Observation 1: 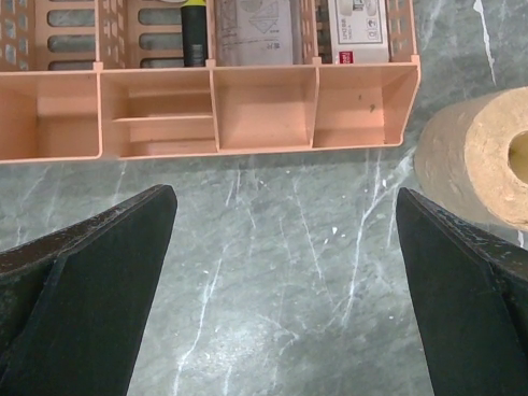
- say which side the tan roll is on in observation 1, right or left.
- Right.
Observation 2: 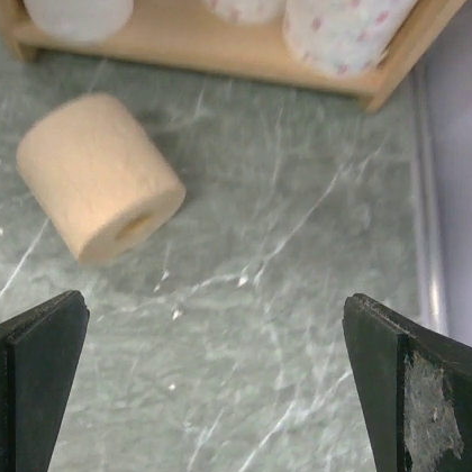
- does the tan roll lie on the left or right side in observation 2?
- Left.
